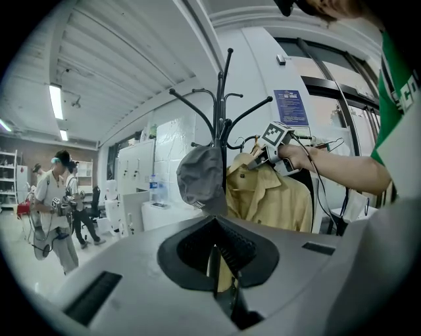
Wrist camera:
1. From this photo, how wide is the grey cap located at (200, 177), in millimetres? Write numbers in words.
one hundred thirty-four millimetres
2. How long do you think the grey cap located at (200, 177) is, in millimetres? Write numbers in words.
one hundred ninety-eight millimetres
